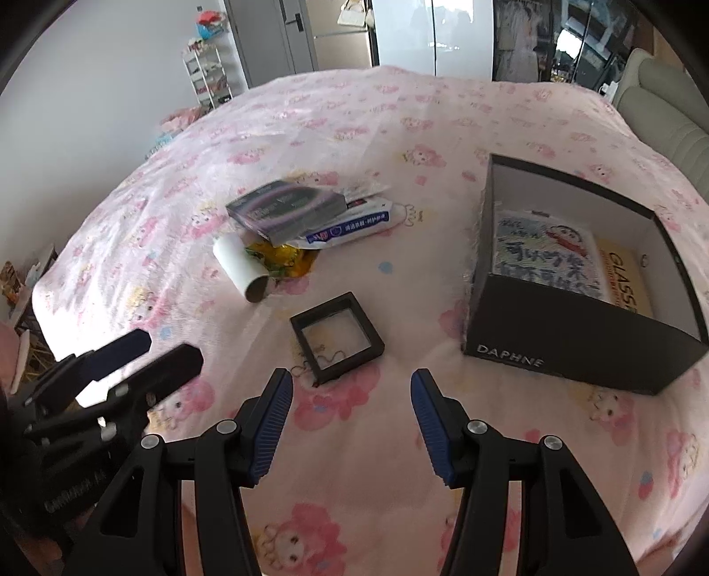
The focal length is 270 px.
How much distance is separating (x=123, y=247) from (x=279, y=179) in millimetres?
343

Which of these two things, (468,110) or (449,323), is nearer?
(449,323)

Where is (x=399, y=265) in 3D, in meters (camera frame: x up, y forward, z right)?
(0.043, 0.307, 0.055)

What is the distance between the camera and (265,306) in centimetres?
29.5

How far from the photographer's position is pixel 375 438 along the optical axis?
206 mm

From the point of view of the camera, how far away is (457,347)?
0.249m

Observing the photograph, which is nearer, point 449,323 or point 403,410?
point 403,410

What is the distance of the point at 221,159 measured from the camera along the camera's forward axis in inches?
20.69

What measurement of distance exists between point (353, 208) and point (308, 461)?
28.3 cm

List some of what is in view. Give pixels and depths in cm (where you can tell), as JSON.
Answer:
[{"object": "white roll", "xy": [238, 267], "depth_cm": 29.8}, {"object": "small black square frame case", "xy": [337, 338], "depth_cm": 26.4}, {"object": "blue-white packet", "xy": [350, 227], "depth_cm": 31.1}, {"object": "shelf rack", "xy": [208, 75]}, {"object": "yellow wrapper", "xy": [279, 257], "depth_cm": 31.2}, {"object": "open black box", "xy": [576, 328], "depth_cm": 16.5}]

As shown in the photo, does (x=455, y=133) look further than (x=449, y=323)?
Yes

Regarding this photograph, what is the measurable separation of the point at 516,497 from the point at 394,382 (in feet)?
0.526

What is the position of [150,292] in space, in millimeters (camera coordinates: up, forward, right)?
(15, 315, -286)

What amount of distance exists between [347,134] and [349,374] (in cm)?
52.8

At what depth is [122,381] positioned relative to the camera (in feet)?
0.266

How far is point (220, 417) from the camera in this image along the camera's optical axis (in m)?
0.218

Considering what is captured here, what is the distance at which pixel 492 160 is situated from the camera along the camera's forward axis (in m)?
0.287

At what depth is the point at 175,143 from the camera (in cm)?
77.7
